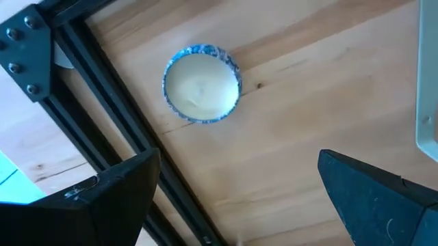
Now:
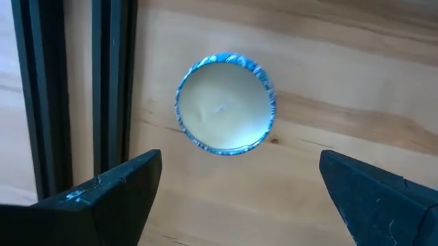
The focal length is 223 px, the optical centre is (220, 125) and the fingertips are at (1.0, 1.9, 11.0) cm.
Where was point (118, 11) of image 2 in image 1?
[101, 74]
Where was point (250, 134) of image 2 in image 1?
[230, 93]
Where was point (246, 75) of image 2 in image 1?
[197, 57]
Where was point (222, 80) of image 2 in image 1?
[188, 71]
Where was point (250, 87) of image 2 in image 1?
[207, 62]
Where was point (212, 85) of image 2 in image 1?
[185, 78]
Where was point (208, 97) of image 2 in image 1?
[188, 88]
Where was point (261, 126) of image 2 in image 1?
[232, 83]
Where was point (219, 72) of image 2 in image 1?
[182, 67]
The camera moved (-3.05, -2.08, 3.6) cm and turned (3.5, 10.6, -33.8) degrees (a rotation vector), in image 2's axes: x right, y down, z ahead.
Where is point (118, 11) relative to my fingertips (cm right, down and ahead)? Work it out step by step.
Same point in image 1: (101, 74)
Lens distortion: small
Without the rotation = (101, 74) rotated by (-3.5, -10.6, 33.8) degrees = (99, 8)
Disparity in x = 99 - 118 = -19 px
Pixels from centre = 99 - 220 = -121 px
Depth = (focal length * move right - pixels from centre * move ahead) / disparity = (223 * (-3.05) - (-121) * 3.6) / (-19) = (-680.15 - (-435.6)) / (-19) = -244.55 / (-19) = 12.9 cm
Right of the camera: about -6.0 cm
Down from the camera: about -6.7 cm
Offset = (right, down, depth) - fingertips = (-6.0, -6.7, 12.9) - (1.0, 1.9, 11.0) = (-7.0, -8.6, 1.9) cm
Between the fingers? no
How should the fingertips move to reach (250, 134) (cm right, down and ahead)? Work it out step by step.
Same point in image 1: (230, 93)
Lens distortion: small
Without the rotation = (230, 93) rotated by (-3.5, -10.6, 33.8) degrees = (203, 105)
Disparity in x = 203 - 250 = -47 px
Pixels from centre = 203 - 220 = -17 px
Depth = (focal length * move right - pixels from centre * move ahead) / disparity = (223 * (-3.05) - (-17) * 3.6) / (-47) = (-680.15 - (-61.2)) / (-47) = -618.95 / (-47) = 13.2 cm
Right of the camera = (x - centre x) * depth / focal length = (250 - 220) * 13.2 / 223 = 1.8 cm
Down from the camera = (y - centre y) * depth / focal length = (134 - 125) * 13.2 / 223 = 0.5 cm
Offset = (right, down, depth) - fingertips = (1.8, 0.5, 13.2) - (1.0, 1.9, 11.0) = (0.8, -1.4, 2.2) cm
Between the fingers? no
